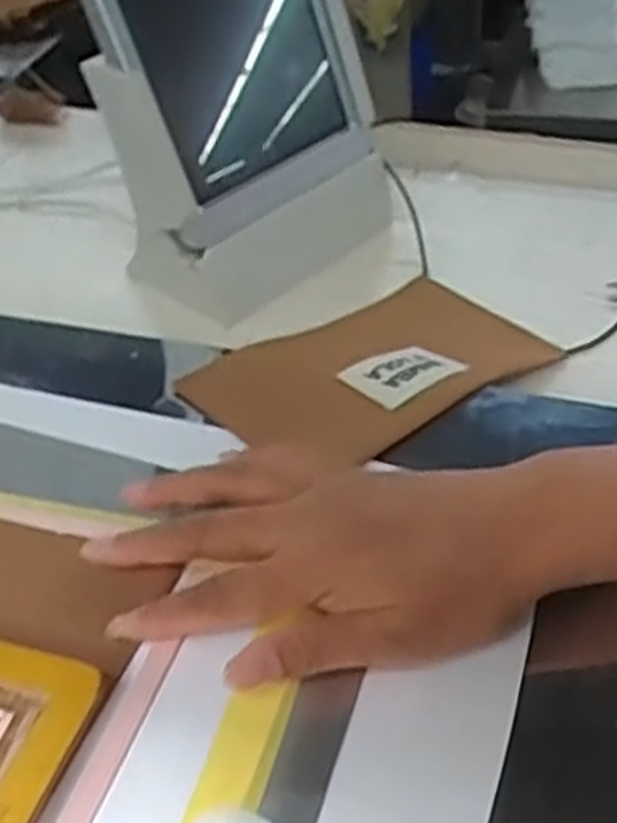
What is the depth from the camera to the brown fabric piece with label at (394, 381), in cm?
49.5
